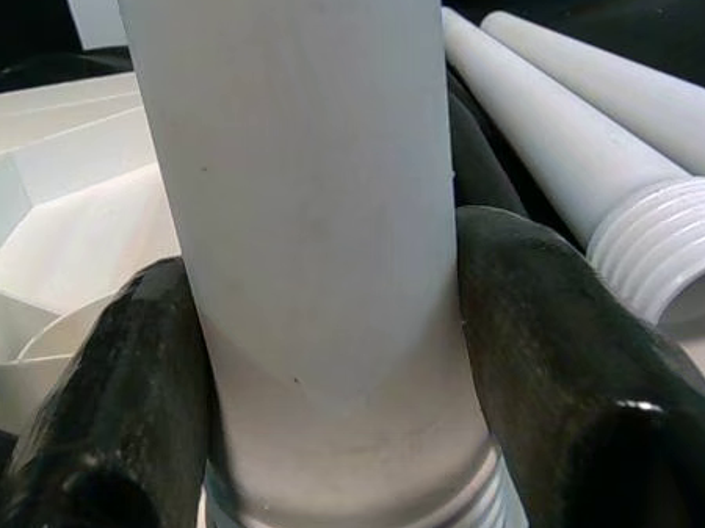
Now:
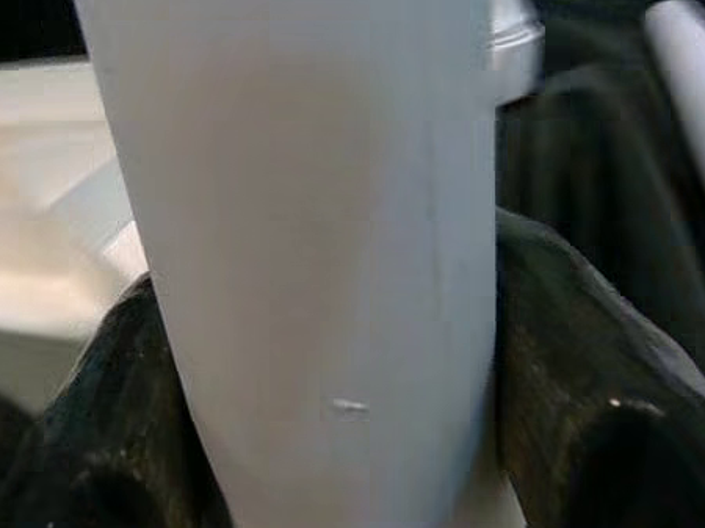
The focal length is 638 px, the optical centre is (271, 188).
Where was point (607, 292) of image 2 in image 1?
on the gripper
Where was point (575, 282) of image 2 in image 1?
on the gripper
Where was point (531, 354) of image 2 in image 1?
on the gripper
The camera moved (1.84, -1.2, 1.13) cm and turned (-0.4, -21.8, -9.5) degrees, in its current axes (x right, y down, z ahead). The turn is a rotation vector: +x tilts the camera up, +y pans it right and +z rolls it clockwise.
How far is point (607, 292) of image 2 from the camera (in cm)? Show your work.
Match in image 1: it moves with the camera, so can't triangulate
Depth ≈ 6.4 cm
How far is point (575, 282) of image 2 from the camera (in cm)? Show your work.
Match in image 1: it moves with the camera, so can't triangulate
Depth ≈ 6.4 cm
